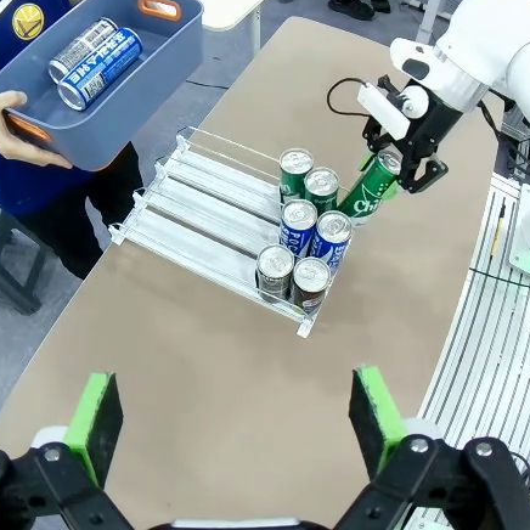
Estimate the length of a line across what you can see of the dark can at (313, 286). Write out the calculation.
Real size ≈ 4.8 cm
Opposite edges: (292, 286), (327, 286)
Apparent size = 327 - 292 = 35 px
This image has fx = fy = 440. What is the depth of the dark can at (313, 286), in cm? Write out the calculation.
Distance from the camera = focal length * real size / apparent size = 440 * 4.8 / 35 = 60.3 cm
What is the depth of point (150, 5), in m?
0.609
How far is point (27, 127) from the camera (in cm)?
50.5
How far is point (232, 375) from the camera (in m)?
0.658
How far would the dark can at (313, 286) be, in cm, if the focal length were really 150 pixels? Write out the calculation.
Distance from the camera = focal length * real size / apparent size = 150 * 4.8 / 35 = 20.6 cm
